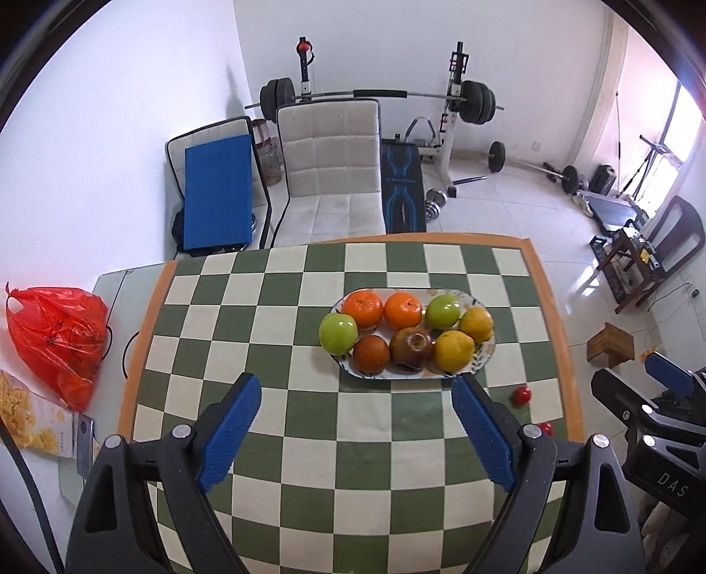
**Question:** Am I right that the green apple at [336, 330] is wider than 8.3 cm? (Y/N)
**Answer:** N

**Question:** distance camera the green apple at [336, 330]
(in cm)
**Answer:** It's about 37.3 cm away.

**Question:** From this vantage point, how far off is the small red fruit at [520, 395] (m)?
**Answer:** Its depth is about 0.356 m.

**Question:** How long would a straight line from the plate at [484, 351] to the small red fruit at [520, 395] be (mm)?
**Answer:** About 100 mm apart.

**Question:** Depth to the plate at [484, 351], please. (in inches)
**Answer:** Estimated at 15.7 in.

